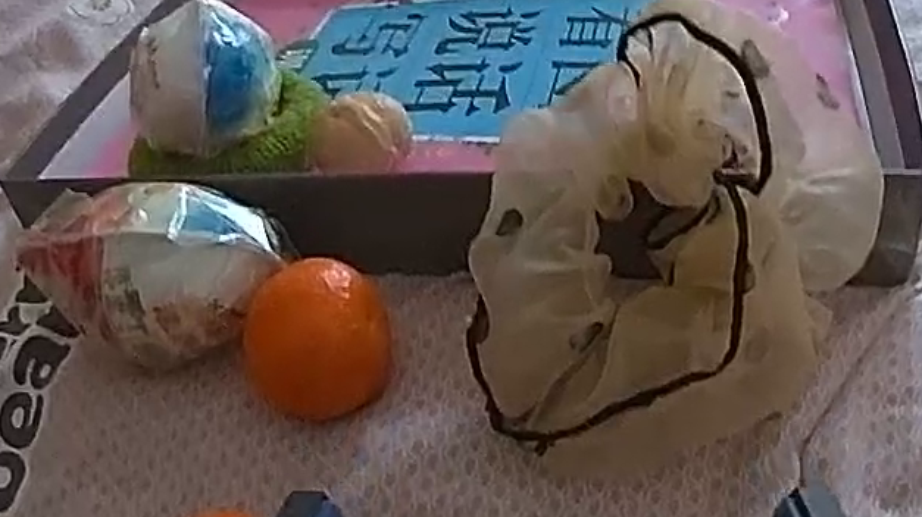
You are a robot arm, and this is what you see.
Would the robot find the orange seen at (318, 351) too wide for its fingers, which open to 0.62in? yes
For moving the shallow grey box seen at (391, 225) to the orange seen at (318, 351), state the direction in the image: up or down. down
